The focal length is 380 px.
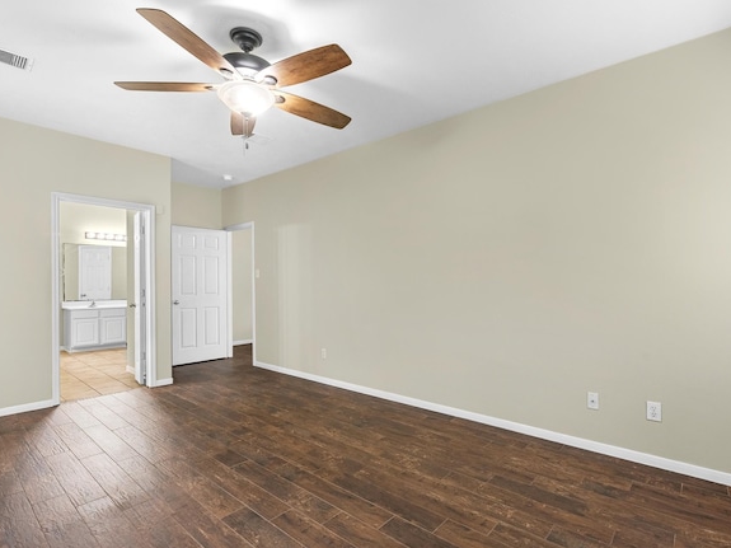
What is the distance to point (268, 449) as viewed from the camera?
288 cm

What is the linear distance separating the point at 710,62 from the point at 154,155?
5205mm

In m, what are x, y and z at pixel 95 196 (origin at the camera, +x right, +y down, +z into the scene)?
(-2.88, -0.83, 4.25)

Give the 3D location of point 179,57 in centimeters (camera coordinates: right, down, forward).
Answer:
(-124, -144, 266)

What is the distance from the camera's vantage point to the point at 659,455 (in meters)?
2.48

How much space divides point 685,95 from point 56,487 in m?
4.68

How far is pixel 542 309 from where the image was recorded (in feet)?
9.91

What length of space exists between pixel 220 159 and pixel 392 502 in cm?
431

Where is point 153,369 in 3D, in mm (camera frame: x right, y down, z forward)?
(-2492, 1127, 4599)

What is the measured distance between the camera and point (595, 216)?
9.13ft

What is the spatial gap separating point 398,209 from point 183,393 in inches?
123

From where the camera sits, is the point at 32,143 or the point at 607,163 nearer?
the point at 607,163

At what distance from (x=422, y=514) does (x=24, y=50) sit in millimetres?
3764

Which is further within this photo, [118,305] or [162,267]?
[118,305]

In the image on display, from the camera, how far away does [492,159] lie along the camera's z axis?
332 cm

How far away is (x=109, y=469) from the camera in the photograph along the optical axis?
260 cm

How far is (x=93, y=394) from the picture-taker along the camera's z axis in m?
4.35

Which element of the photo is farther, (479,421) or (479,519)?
(479,421)

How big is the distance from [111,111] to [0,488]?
2.95m

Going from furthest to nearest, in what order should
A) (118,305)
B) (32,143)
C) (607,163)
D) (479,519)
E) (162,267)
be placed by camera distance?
(118,305)
(162,267)
(32,143)
(607,163)
(479,519)

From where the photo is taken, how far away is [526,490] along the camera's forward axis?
225 cm

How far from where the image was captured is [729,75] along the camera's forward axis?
2.32 m

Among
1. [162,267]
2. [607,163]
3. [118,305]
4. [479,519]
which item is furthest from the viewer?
[118,305]
